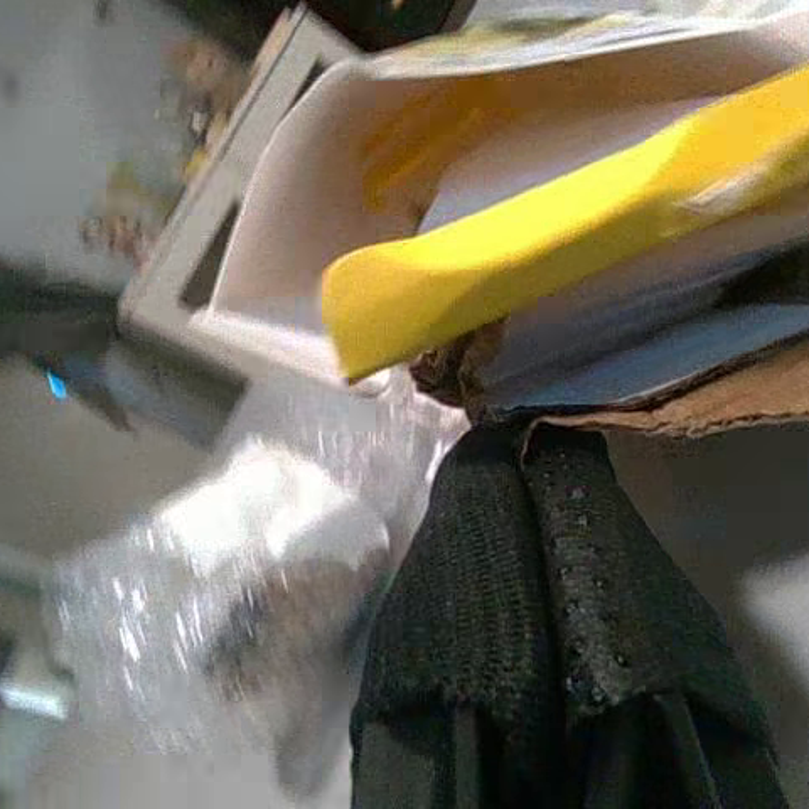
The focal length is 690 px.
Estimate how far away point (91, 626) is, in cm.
17.9
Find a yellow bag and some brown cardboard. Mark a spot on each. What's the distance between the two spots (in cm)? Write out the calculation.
Yellow bag: pixel (624, 201), depth ~ 7.6 cm
Brown cardboard: pixel (796, 363), depth ~ 9.1 cm
Difference in the image plane ~ 3.2 cm
Depth difference = 9.1 - 7.6 = 1.5 cm
Total distance = sqrt(difference in the image plane**2 + depth difference**2) = sqrt(3.2**2 + 1.5**2) = 3.5 cm
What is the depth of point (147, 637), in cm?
18.0
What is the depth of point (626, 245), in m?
0.078
